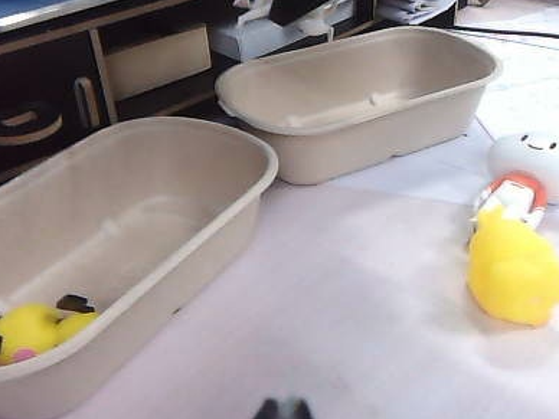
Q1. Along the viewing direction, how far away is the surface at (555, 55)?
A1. Close to 53.1 cm.

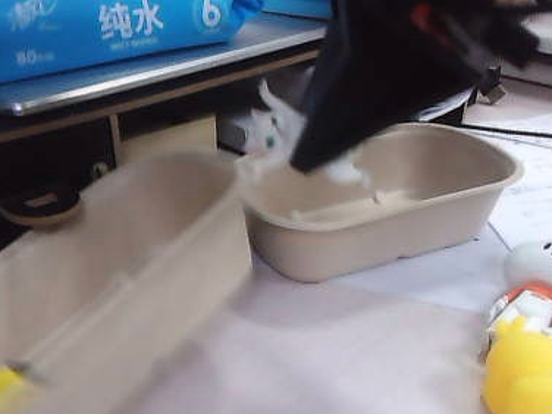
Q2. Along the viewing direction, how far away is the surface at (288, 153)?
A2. Close to 29.6 cm.

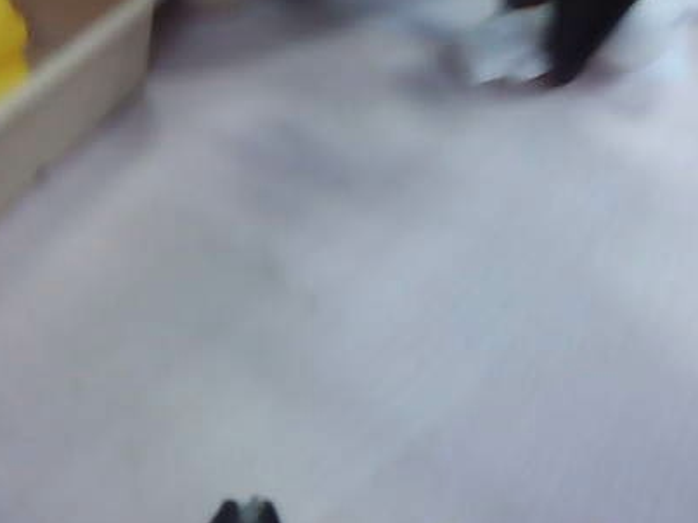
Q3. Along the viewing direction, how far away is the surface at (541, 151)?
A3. Close to 27.9 cm.

